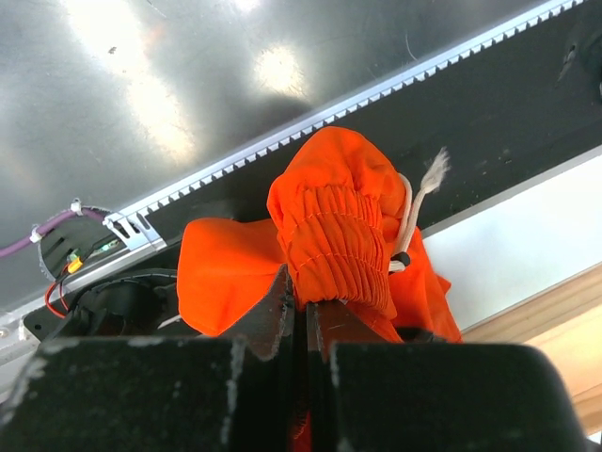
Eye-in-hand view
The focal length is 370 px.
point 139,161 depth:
12.5in
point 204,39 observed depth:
11.3in
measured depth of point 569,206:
16.2in
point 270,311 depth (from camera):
3.7in
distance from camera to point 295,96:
12.5in
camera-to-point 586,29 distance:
13.0in
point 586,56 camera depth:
13.4in
